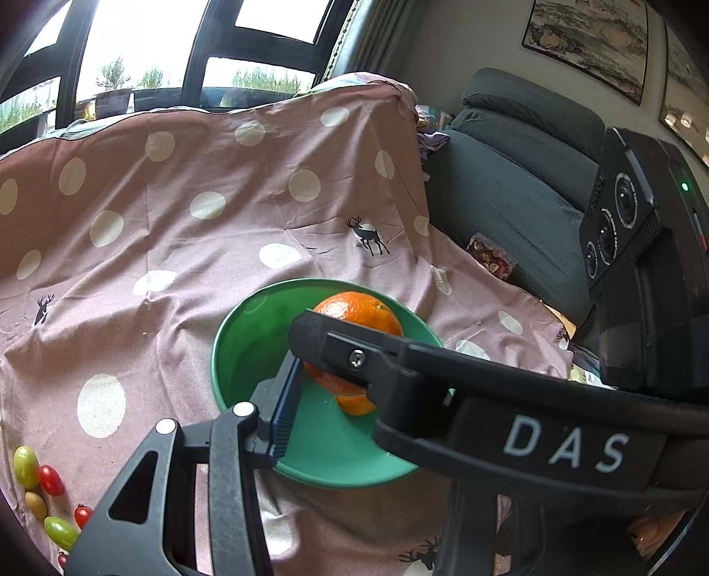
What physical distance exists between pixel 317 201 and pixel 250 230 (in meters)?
0.153

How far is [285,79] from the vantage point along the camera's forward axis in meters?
1.045

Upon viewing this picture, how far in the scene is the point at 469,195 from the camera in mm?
656

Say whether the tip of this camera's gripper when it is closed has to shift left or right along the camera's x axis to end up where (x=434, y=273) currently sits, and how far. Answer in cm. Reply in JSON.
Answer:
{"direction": "right", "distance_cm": 15.7}

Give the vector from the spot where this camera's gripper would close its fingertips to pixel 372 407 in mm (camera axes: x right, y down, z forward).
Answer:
(16, 75, 109)

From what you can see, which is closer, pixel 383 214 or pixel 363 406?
pixel 363 406

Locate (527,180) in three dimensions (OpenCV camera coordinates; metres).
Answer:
(0.504, -0.323, 0.634)

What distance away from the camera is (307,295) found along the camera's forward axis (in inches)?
11.14

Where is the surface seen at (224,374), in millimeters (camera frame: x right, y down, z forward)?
(-106, 68, 195)

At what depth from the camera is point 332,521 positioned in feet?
0.491

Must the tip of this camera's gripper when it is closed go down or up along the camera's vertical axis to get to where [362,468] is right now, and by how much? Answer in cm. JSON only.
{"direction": "down", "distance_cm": 12.3}

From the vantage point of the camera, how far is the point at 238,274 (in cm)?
36.1

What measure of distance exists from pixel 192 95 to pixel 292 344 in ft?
4.047

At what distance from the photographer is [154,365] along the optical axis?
0.210 meters

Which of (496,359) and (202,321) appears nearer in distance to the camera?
(202,321)

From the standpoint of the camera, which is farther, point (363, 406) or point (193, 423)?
point (363, 406)

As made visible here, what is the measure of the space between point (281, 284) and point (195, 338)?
10.6 centimetres

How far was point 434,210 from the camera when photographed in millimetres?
691

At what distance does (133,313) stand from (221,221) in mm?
251

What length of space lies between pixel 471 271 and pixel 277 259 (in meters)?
0.434

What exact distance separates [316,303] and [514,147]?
830 mm

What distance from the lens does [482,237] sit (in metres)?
0.592

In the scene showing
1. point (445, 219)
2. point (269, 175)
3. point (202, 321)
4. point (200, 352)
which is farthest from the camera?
point (445, 219)

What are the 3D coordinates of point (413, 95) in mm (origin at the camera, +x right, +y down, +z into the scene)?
(149, -502, 561)

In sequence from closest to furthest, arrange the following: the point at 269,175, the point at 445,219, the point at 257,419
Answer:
the point at 257,419 → the point at 269,175 → the point at 445,219

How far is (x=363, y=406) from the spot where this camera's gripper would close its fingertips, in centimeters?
12.5

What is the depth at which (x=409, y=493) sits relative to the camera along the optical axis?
0.639ft
